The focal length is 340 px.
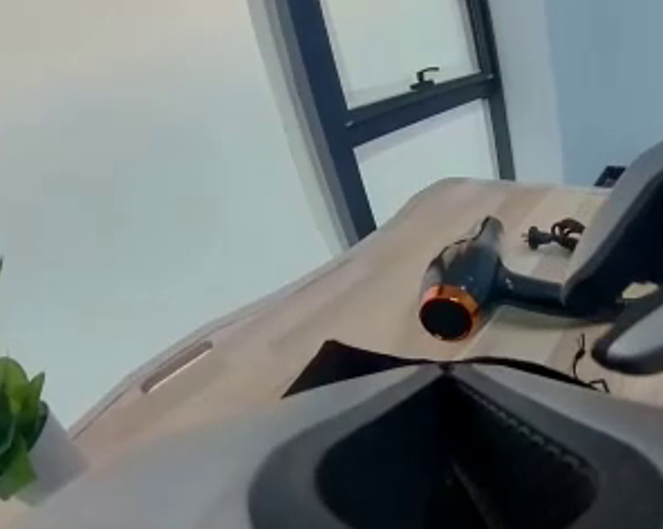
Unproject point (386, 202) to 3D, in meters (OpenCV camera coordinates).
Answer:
(0.172, -0.197, 1.071)

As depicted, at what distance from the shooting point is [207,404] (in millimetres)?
415

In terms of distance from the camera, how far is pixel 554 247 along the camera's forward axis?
402 millimetres

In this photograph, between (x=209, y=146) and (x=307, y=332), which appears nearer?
(x=307, y=332)

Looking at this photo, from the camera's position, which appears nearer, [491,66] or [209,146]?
[209,146]

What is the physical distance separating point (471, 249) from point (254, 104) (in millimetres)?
701

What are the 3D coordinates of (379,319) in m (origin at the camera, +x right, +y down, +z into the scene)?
(0.059, 0.070, 0.431)

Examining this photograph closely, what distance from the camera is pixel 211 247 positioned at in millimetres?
856

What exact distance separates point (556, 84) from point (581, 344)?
1240 millimetres

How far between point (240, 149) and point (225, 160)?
0.048 metres

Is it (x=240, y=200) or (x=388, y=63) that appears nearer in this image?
(x=240, y=200)

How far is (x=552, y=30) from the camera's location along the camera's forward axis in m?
0.894

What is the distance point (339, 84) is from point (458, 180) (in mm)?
406

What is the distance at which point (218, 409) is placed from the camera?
1.317 feet

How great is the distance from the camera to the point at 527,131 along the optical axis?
1196 mm

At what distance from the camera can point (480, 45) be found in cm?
111.3

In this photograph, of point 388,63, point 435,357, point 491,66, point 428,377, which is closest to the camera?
point 428,377

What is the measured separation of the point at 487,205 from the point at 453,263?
1.071 feet

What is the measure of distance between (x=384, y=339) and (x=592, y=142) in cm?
173.8

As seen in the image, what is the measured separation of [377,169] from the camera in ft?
3.333

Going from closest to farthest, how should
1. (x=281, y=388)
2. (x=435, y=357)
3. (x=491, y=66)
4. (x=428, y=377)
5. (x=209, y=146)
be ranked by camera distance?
(x=428, y=377), (x=435, y=357), (x=281, y=388), (x=209, y=146), (x=491, y=66)

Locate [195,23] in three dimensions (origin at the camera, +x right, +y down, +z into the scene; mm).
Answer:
(-348, -524, 673)

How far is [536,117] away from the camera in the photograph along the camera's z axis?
1127 millimetres
